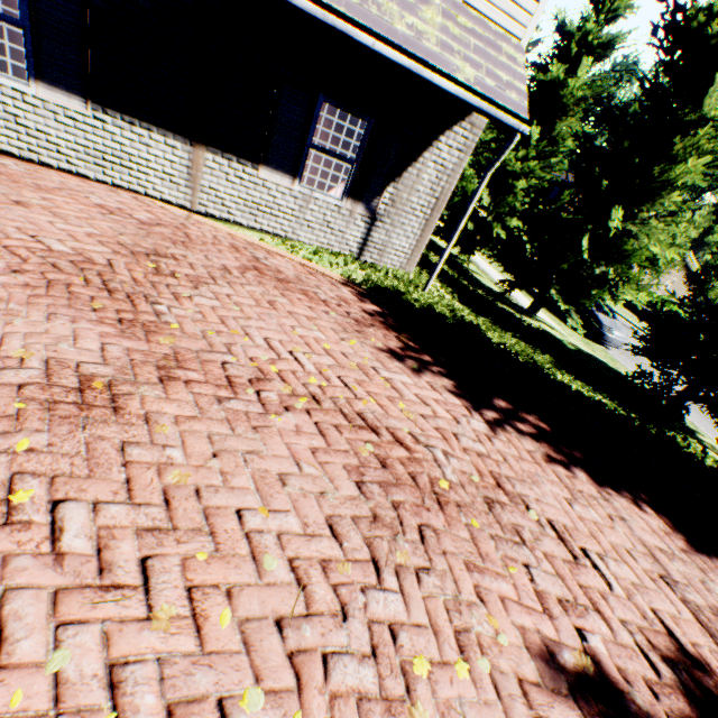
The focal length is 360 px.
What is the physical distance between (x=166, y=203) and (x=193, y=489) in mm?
6325

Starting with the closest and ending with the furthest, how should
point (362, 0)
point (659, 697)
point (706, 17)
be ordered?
point (659, 697), point (362, 0), point (706, 17)

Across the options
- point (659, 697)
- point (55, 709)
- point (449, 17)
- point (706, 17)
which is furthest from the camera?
point (706, 17)

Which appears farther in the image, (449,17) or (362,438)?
(449,17)

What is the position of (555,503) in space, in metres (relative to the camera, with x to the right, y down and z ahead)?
(2.03, 1.49, 3.71)

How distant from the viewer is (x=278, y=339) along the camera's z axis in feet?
14.1

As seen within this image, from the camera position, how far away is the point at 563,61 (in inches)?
521

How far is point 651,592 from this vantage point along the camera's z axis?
10.6 feet

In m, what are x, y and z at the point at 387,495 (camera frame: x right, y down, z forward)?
(0.24, 1.13, 2.97)

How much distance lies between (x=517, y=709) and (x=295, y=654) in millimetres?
1375

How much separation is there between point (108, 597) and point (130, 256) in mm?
4251

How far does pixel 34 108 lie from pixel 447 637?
8.52m

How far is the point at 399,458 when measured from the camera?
11.1 feet

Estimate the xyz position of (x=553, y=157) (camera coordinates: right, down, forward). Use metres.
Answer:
(8.21, -8.49, 15.14)

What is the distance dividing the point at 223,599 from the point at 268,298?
3775mm

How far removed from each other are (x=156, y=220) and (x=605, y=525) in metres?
7.47

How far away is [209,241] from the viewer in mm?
5961

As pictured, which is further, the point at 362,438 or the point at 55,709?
the point at 362,438

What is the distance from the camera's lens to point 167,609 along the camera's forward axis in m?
1.87

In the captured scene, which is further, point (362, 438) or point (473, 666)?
point (362, 438)

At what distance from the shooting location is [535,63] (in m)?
13.6

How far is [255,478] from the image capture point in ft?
8.82

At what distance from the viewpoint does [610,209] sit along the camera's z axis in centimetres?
1045
